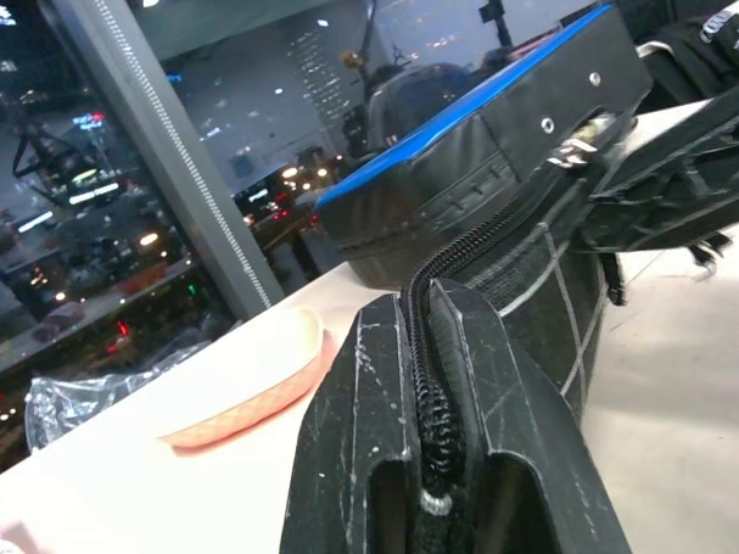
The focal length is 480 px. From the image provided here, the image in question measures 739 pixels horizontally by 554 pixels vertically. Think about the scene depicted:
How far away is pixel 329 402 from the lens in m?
0.065

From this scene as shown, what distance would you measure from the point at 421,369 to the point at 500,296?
0.054 meters

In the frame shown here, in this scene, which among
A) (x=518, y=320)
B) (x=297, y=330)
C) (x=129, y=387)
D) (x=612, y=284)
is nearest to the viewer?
(x=518, y=320)

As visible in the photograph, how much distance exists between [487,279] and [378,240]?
307 mm

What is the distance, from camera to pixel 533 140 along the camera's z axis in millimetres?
401

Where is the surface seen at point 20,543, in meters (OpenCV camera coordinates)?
(-0.233, 0.178, 0.318)

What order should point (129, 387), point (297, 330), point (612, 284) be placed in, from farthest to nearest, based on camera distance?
1. point (129, 387)
2. point (297, 330)
3. point (612, 284)

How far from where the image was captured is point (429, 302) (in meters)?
0.093

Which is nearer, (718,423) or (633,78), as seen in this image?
(718,423)

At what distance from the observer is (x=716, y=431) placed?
0.172 metres

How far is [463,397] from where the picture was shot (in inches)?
2.51

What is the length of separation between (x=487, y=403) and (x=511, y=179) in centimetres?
35.3

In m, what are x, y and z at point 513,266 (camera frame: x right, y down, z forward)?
(0.038, -0.003, 0.125)

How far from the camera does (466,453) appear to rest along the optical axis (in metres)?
0.060

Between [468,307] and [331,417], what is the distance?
0.029 meters

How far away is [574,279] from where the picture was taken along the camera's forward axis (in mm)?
138

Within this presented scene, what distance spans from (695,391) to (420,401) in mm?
181

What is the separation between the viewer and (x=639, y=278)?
0.290m

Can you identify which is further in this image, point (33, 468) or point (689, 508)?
point (33, 468)

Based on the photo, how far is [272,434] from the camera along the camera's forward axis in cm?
31.5

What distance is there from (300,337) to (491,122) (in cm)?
23.3

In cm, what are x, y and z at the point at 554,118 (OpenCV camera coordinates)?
(16.2, -13.9, 41.7)
